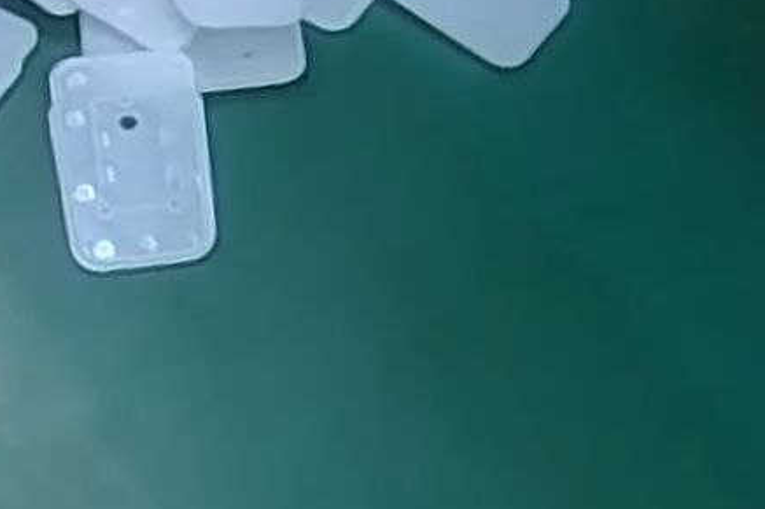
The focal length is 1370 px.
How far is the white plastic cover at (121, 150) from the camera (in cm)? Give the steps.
Edge pixels: (131, 53), (131, 270)
True span ~ 6.5 cm
Apparent span = 270 - 53 = 217 px
Depth = focal length * true span / apparent span = 1370 * 6.5 / 217 = 41.0 cm
